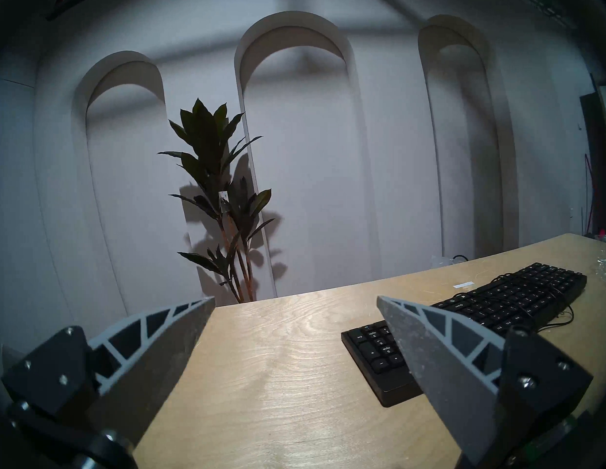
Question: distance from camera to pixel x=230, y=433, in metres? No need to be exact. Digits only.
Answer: 0.2

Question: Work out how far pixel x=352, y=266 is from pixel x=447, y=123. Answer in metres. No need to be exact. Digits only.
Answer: 1.4

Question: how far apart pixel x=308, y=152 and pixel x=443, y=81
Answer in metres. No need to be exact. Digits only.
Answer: 1.3

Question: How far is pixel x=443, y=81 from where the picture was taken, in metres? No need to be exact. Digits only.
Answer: 1.8

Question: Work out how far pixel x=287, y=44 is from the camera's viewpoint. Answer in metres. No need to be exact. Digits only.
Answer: 1.6

